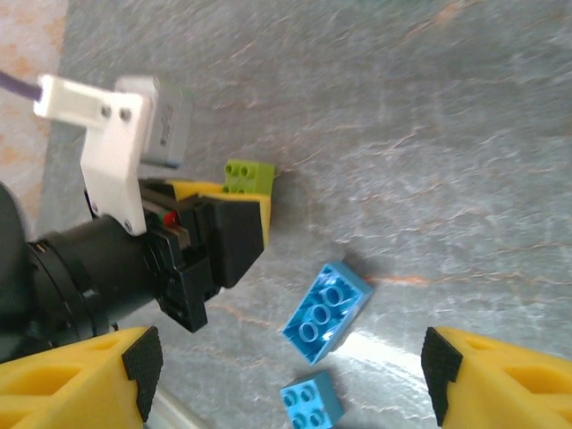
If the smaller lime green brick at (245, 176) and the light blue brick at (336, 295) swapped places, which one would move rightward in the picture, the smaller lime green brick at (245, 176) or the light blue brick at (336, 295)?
the smaller lime green brick
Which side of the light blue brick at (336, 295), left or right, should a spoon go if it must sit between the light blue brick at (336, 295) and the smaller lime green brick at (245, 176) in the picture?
left
